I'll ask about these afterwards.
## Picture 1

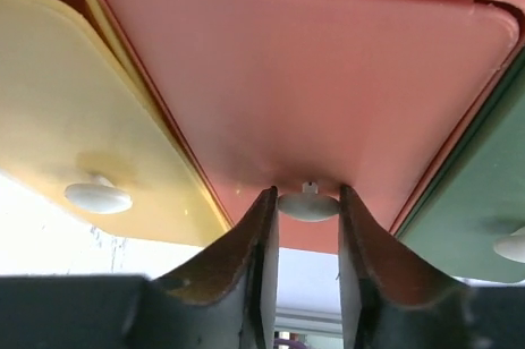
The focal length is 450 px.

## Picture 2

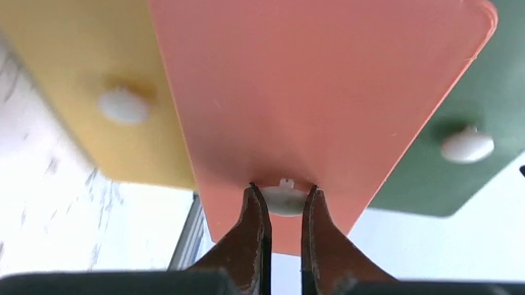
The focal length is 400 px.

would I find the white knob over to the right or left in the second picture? right
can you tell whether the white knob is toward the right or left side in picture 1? left
